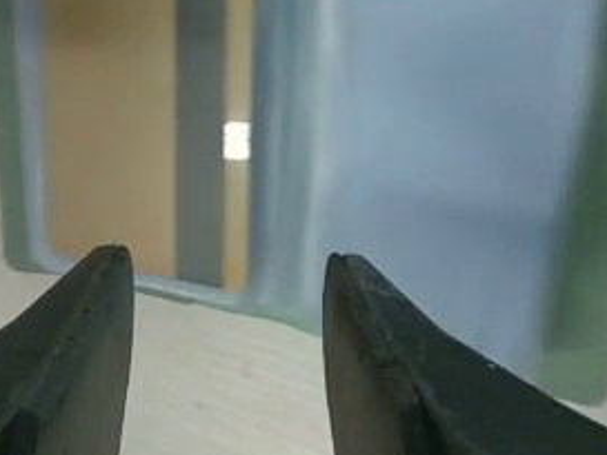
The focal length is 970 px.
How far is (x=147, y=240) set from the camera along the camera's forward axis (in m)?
0.247

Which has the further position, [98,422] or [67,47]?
[67,47]

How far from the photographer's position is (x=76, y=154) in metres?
0.248

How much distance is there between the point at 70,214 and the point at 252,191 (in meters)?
0.056

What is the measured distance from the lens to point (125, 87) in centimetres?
23.6

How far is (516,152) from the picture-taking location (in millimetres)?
202

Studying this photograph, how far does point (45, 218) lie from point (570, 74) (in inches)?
5.61

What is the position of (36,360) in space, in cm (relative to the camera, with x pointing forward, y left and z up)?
(9.6, 2.7, -1.3)

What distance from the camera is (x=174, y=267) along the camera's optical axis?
247mm

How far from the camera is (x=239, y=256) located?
0.778 feet

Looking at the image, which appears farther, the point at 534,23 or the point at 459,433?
the point at 534,23

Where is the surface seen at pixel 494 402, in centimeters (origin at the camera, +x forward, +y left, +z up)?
(8.8, -1.7, -1.5)

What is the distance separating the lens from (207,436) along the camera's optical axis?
10.26 inches

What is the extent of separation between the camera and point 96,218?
0.824 ft

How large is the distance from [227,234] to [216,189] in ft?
0.037

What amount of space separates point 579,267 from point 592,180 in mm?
19

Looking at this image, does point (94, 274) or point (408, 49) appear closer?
point (94, 274)
